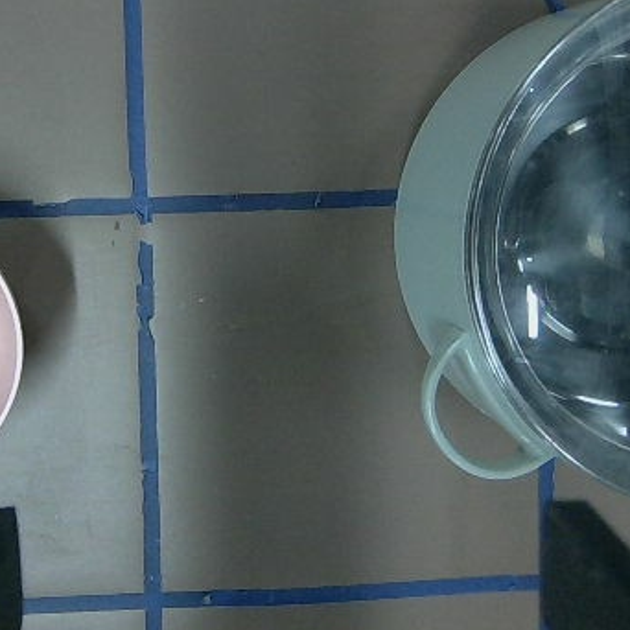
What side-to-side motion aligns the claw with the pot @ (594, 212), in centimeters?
right: 19.9

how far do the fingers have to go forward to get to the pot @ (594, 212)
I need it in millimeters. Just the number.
310

